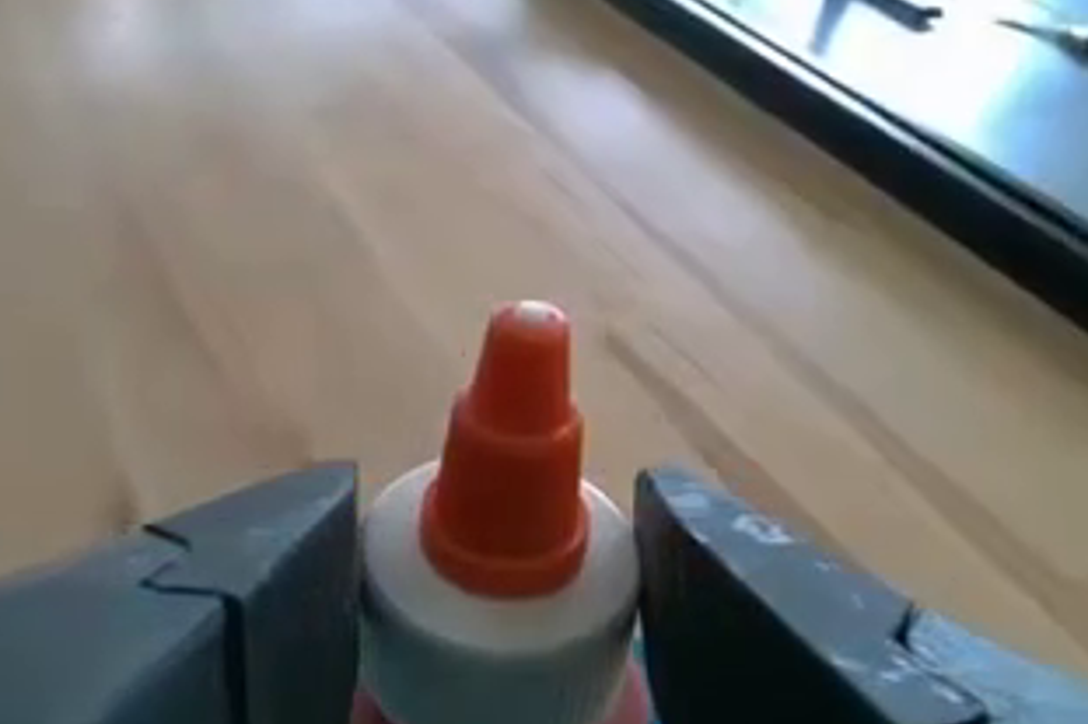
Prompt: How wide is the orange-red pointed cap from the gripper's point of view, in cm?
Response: 1.2 centimeters

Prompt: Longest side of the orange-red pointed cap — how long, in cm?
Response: 2.6 centimeters

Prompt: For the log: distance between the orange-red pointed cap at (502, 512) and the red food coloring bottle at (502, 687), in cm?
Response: 1.5 centimeters

